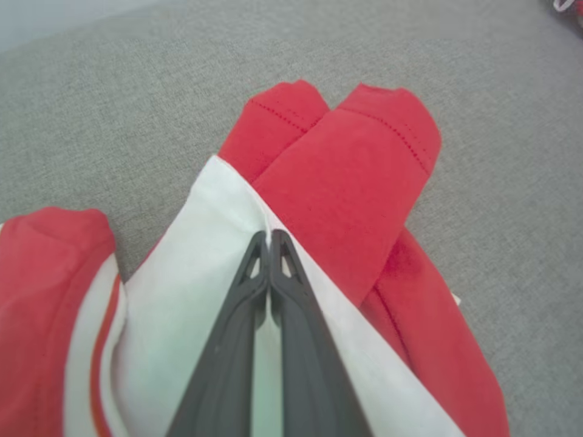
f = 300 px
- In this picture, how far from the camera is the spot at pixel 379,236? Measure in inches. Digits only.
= 4.6
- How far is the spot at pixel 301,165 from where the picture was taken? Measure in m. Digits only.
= 0.122
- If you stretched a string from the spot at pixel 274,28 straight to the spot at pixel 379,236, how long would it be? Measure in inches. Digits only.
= 6.9
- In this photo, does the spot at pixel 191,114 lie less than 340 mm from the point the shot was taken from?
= Yes
